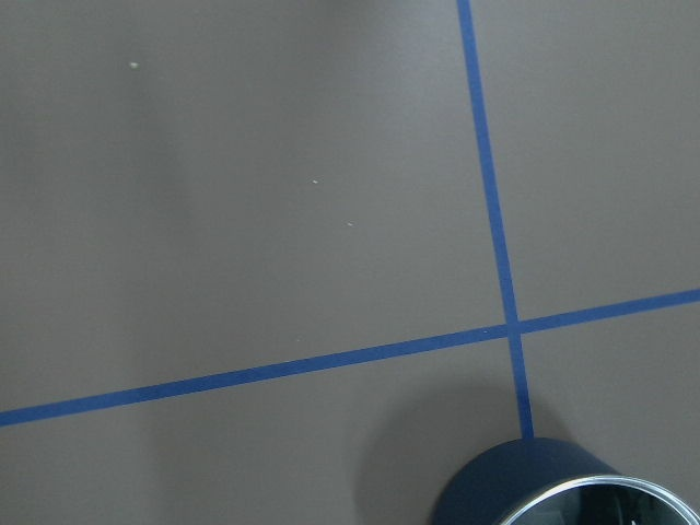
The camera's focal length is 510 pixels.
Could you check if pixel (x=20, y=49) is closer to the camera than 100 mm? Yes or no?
no
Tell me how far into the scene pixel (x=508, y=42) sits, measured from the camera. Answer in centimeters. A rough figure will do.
39 cm
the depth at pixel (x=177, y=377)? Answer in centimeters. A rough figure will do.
36 cm
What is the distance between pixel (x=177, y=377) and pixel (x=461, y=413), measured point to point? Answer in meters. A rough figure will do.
0.21 m
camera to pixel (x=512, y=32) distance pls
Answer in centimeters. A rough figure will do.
39 cm
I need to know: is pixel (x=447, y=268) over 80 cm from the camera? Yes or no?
no
